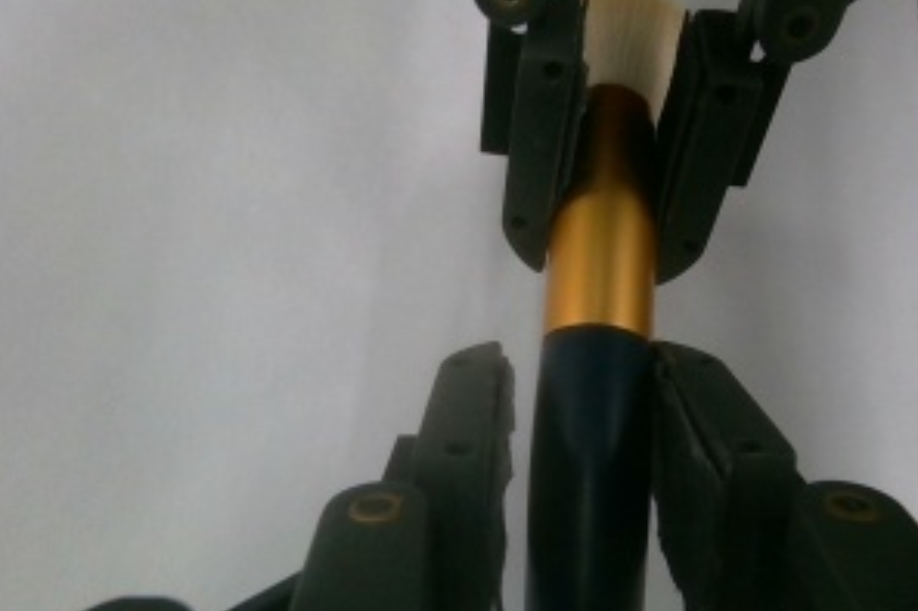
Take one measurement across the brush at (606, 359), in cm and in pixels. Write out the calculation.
Actual span ≈ 1.4 cm
Endpoints: (541, 355), (649, 362)
Apparent span = √((649 - 541)² + (362 - 355)²) = 108 px
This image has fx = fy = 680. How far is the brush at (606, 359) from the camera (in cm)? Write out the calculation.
Depth = focal length × actual span / apparent span = 680 × 1.4 / 108 = 8.8 cm
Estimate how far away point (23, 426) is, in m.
0.135
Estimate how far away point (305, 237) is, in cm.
15.7
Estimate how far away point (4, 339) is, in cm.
14.0
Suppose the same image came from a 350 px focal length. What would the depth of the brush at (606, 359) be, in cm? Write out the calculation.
Depth = focal length × actual span / apparent span = 350 × 1.4 / 108 = 4.5 cm
